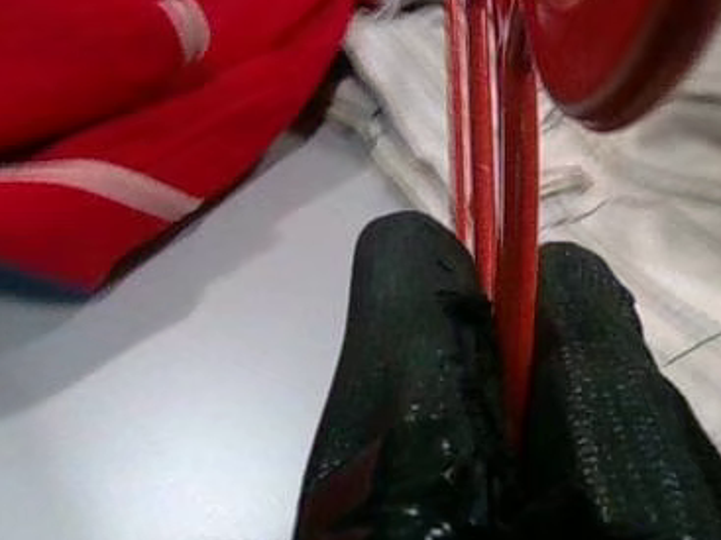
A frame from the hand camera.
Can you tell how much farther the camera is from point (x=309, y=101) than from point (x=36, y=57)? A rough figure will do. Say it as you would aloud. ten centimetres
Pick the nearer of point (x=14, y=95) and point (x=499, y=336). point (x=499, y=336)
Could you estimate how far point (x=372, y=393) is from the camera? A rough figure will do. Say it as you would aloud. six centimetres
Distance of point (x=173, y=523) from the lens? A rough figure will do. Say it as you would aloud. twenty-one centimetres
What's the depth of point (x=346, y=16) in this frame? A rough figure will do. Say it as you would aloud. thirty-seven centimetres
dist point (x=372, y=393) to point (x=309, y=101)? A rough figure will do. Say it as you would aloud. thirty-three centimetres
